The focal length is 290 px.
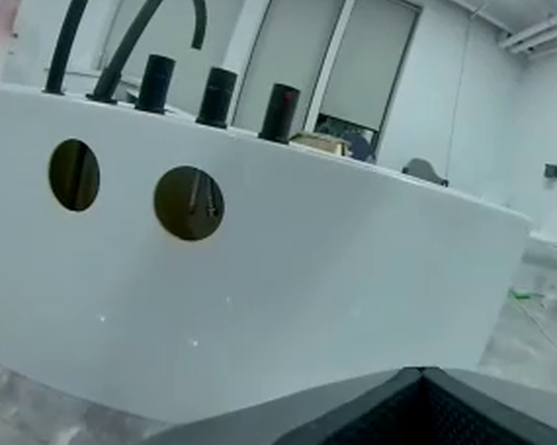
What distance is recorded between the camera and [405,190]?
429 millimetres

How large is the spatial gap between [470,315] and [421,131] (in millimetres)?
3183

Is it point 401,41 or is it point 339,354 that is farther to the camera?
point 401,41

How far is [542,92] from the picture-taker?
2.282m

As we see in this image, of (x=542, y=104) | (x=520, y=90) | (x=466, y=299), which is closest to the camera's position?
(x=466, y=299)

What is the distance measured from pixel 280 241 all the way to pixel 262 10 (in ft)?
11.393

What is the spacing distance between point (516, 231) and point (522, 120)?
3.490 m

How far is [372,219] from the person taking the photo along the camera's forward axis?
0.448 meters

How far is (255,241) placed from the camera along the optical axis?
1.559 ft

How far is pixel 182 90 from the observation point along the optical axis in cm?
341.1

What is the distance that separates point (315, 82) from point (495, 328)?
307.2 centimetres

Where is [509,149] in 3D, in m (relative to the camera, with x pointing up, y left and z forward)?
(0.961, -2.729, 2.805)

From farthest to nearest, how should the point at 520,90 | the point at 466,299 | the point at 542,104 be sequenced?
the point at 520,90 → the point at 542,104 → the point at 466,299

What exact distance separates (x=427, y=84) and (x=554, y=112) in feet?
4.988

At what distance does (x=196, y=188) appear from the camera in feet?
1.527

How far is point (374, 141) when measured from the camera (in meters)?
3.340

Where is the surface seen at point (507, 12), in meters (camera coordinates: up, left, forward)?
(2.615, -2.397, 2.324)

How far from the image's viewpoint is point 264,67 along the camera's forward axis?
10.869ft

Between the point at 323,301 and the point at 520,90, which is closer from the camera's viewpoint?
the point at 323,301

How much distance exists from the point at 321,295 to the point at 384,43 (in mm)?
3551

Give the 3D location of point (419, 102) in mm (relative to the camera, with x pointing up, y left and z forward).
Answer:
(1443, -1528, 3036)

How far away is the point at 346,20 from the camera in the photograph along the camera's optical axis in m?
2.972

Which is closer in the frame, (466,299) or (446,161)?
(466,299)
